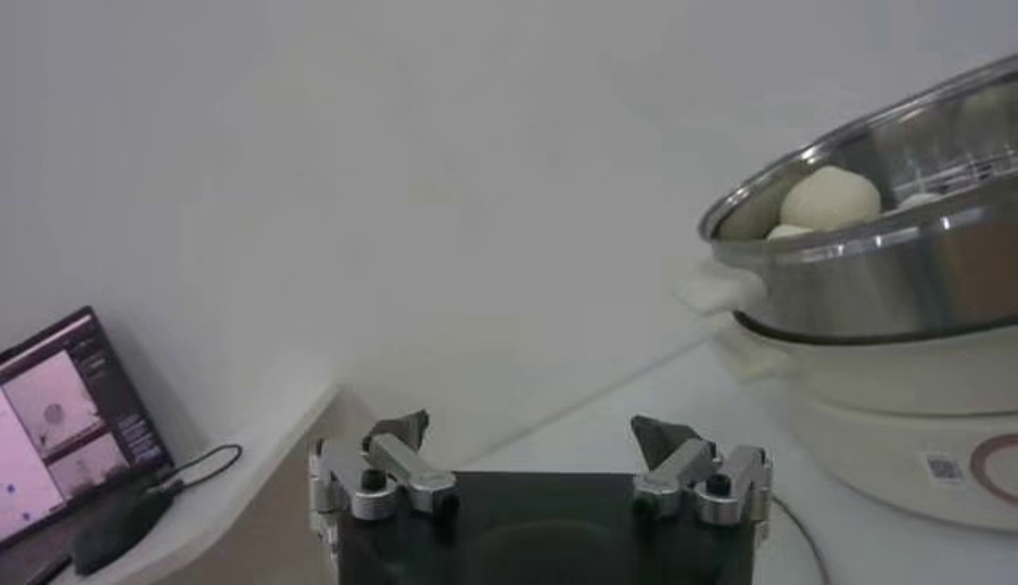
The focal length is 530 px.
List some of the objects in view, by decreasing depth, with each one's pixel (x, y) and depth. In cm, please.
black laptop: [77, 434], 74.3 cm
white steamed bun: [781, 231], 43.7 cm
white steamed bun: [829, 197], 43.4 cm
white electric cooker base: [963, 469], 31.0 cm
metal steamer pot: [913, 309], 28.4 cm

